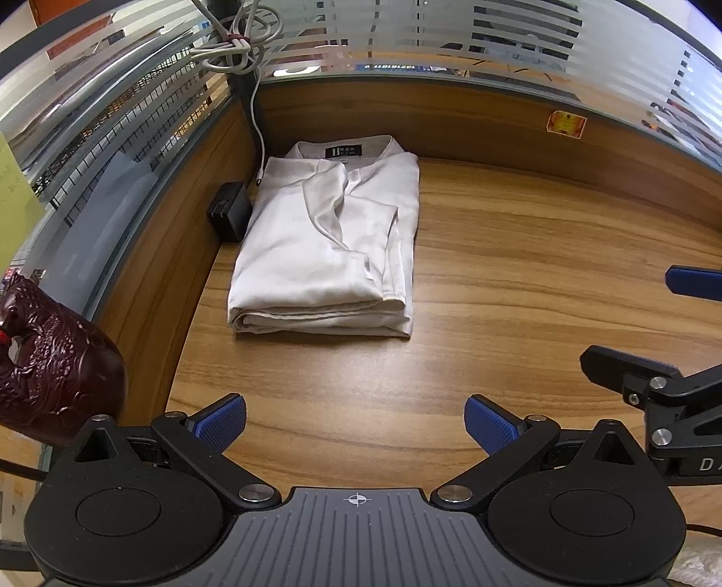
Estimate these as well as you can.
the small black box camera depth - 34.0 cm
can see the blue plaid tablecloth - false
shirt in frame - true
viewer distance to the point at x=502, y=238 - 36.4 cm
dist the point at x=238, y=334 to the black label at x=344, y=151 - 26.1 cm
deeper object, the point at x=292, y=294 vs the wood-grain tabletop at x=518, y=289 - the wood-grain tabletop at x=518, y=289
